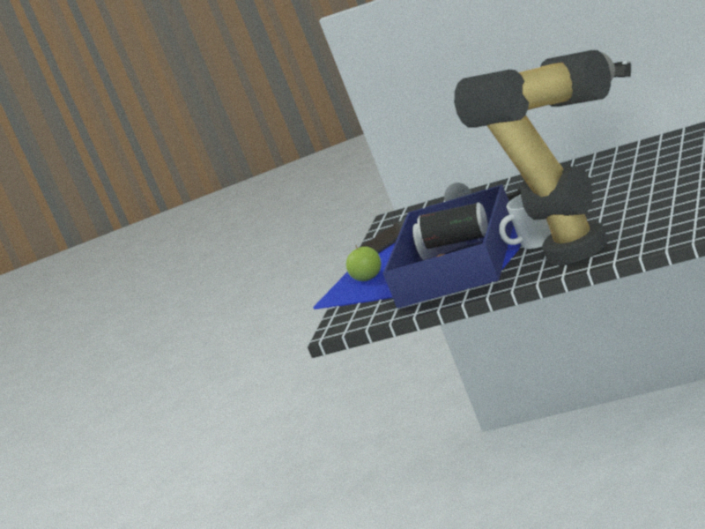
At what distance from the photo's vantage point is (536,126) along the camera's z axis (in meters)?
3.915

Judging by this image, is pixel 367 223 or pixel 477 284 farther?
pixel 367 223

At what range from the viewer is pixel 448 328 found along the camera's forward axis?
163.87 inches

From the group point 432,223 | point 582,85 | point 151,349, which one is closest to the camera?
point 582,85

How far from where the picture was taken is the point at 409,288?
3.312 meters

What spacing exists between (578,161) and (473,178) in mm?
338

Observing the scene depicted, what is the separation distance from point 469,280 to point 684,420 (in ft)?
2.897

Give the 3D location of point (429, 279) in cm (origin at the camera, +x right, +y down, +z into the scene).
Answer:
(14.1, 2.7, 329.7)

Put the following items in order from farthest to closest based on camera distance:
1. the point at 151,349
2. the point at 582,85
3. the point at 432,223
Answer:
the point at 151,349 → the point at 432,223 → the point at 582,85

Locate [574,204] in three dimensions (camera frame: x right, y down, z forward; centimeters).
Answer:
(39.1, -10.6, 317.9)

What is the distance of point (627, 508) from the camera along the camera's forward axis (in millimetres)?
3683

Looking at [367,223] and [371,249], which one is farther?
[367,223]

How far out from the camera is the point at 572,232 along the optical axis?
10.558 ft

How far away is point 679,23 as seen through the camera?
147.84 inches

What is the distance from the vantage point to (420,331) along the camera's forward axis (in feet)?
16.316

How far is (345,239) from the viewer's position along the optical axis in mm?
5959

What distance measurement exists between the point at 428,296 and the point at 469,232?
6.12 inches

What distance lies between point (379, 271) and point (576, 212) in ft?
1.612

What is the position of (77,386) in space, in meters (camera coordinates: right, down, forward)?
(-0.859, 0.381, 5.623)

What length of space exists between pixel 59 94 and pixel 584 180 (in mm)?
4081

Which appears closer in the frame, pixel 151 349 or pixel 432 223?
pixel 432 223

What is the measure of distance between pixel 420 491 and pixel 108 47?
10.845ft

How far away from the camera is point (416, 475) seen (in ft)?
13.704
